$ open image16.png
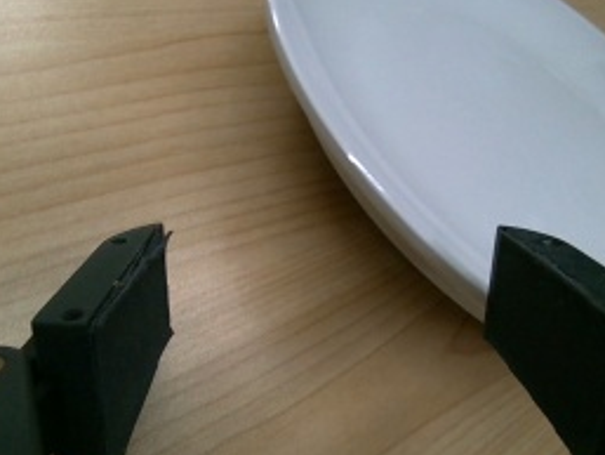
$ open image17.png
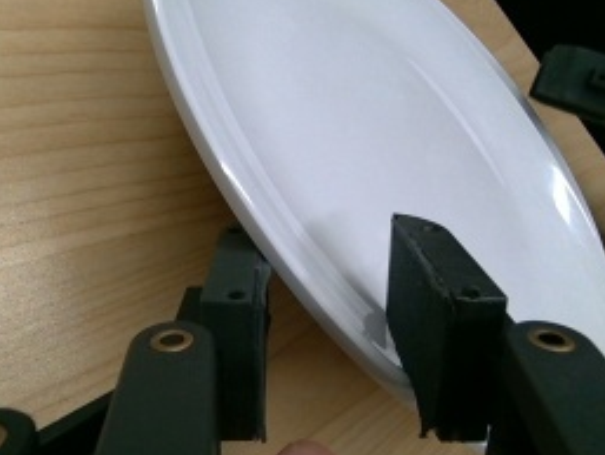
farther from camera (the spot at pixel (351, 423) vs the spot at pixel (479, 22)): The spot at pixel (479, 22).
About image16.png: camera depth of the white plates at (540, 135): 20.0 cm.
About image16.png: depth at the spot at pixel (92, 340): 6.2 cm.
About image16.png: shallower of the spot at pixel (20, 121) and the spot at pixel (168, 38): The spot at pixel (20, 121).
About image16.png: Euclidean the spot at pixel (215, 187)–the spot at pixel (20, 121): 5.2 cm.
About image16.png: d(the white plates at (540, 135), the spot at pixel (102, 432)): 19.0 cm.
